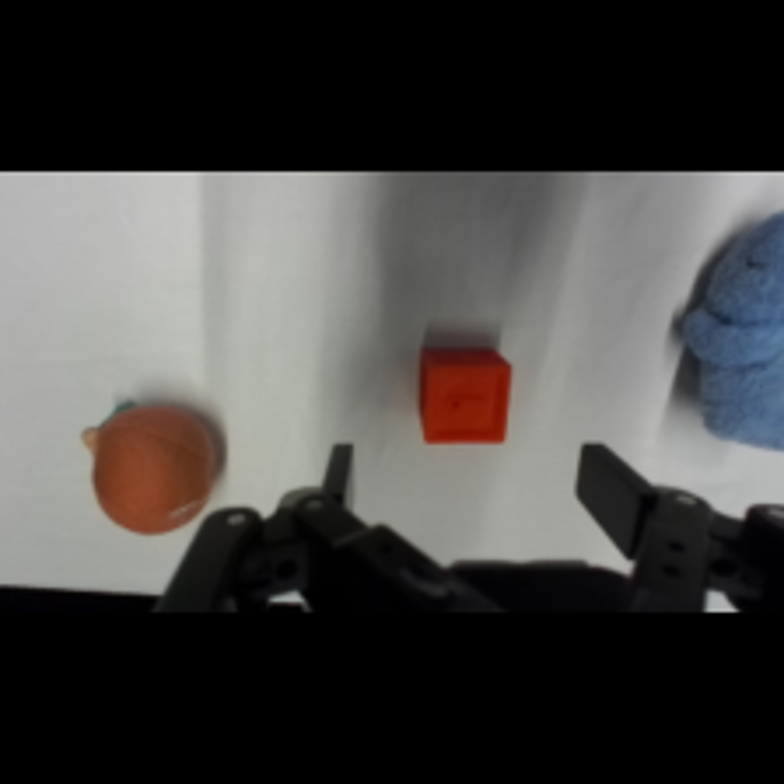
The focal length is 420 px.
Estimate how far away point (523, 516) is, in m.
0.380
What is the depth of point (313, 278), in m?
0.310
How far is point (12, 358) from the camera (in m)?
0.330
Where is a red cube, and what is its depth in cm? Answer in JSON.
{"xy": [467, 393], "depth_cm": 28.5}
